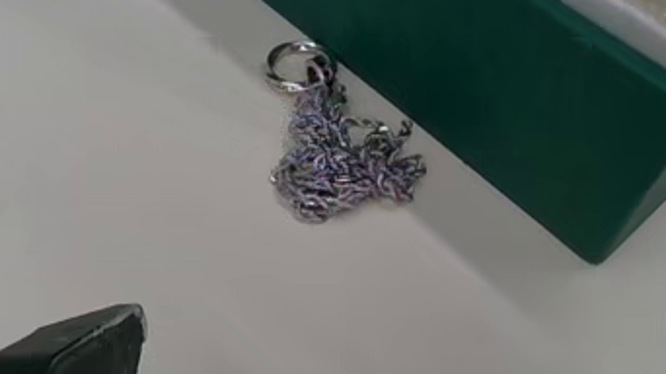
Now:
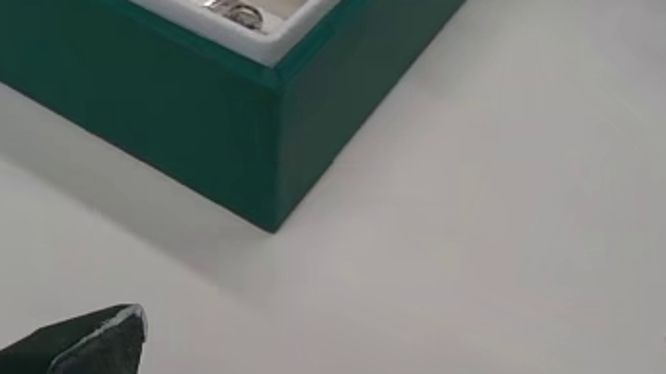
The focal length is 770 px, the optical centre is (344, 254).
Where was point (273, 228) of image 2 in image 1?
[597, 260]
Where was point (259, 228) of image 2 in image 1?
[580, 257]
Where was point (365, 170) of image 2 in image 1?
out of view
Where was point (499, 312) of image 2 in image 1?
out of view
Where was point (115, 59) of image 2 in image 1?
[477, 39]
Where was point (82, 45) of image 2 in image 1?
[438, 17]
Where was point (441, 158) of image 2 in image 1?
out of view
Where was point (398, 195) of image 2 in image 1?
out of view
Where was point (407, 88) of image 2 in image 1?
out of view
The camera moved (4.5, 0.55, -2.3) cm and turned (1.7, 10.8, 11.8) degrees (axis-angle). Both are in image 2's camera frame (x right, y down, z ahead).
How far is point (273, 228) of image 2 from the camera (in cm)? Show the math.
In image 1: (597, 260)
Lens distortion: small
With the camera's turn undone = (597, 260) rotated by (-1.7, -10.8, -11.8) degrees = (443, 247)
Parallax in x = 443 - 273 = 170 px
Pixels from centre = 443 - 344 = 99 px
Depth = (focal length · move right - pixels from centre · move ahead) / parallax = (770 · 4.5 - 99 · (-2.3)) / 170 = (3465 - (-227.7)) / 170 = 3692.7 / 170 = 21.7 cm
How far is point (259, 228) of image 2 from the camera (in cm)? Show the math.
In image 1: (580, 257)
Lens distortion: small
With the camera's turn undone = (580, 257) rotated by (-1.7, -10.8, -11.8) degrees = (427, 247)
Parallax in x = 427 - 259 = 168 px
Pixels from centre = 427 - 344 = 83 px
Depth = (focal length · move right - pixels from centre · move ahead) / parallax = (770 · 4.5 - 83 · (-2.3)) / 168 = (3465 - (-190.9)) / 168 = 3655.9 / 168 = 21.8 cm
